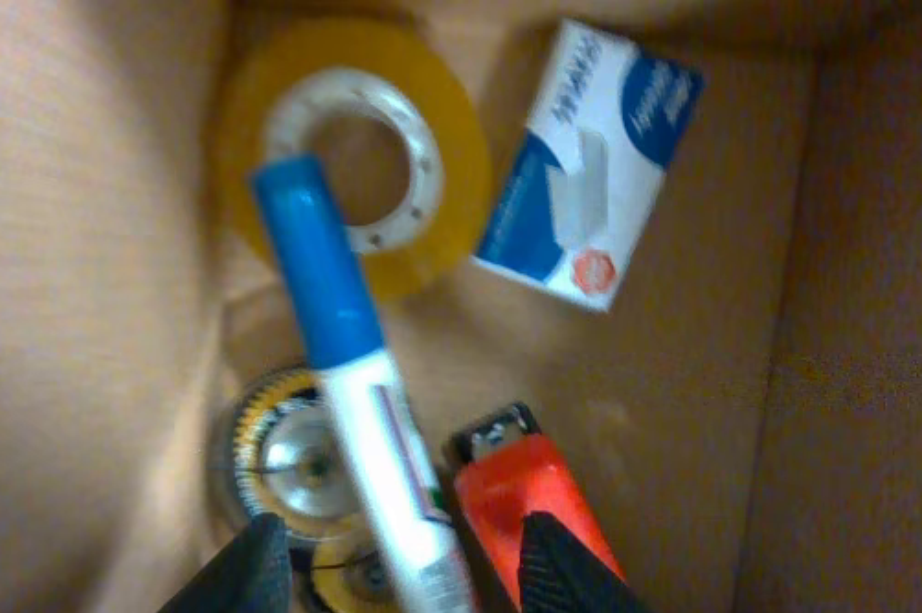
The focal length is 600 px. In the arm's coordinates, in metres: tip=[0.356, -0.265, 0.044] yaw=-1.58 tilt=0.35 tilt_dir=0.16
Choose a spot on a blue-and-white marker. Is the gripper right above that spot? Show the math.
Blue-and-white marker: pixel (382, 448)
Where the gripper would land: (412, 497)
Error right in the picture ~ -0.005 m
Error up in the picture ~ 0.010 m
Picture right, in the arm's axes = (cos(yaw), sin(yaw)) = (cos(-1.58), sin(-1.58)) = (-0.009, -1.000)
Picture up, in the arm's axes = (-sin(yaw), cos(yaw)) = (1.000, -0.009)
Move = error right * picture right + error up * picture up = -0.005 * (-0.009, -1.000) + 0.010 * (1.000, -0.009) = (0.010, 0.005) m
New position = tip + move = (0.356, -0.265) + (0.010, 0.005) = (0.366, -0.260) m
Length of the move = sqrt(0.010**2 + 0.005**2) = 0.011 m
Lined up (within 0.02 m)? 0.011 < 0.02, so yes
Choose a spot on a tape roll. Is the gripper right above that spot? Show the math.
Tape roll: pixel (338, 66)
Where the gripper would land: (412, 497)
Error right in the picture ~ -0.016 m
Error up in the picture ~ 0.084 m
Picture right, in the arm's axes = (cos(yaw), sin(yaw)) = (cos(-1.58), sin(-1.58)) = (-0.009, -1.000)
Picture up, in the arm's axes = (-sin(yaw), cos(yaw)) = (1.000, -0.009)
Move = error right * picture right + error up * picture up = -0.016 * (-0.009, -1.000) + 0.084 * (1.000, -0.009) = (0.084, 0.015) m
New position = tip + move = (0.356, -0.265) + (0.084, 0.015) = (0.440, -0.250) m
Length of the move = sqrt(0.084**2 + 0.015**2) = 0.085 m
Lined up (within 0.02 m)? 0.085 >= 0.02, so no
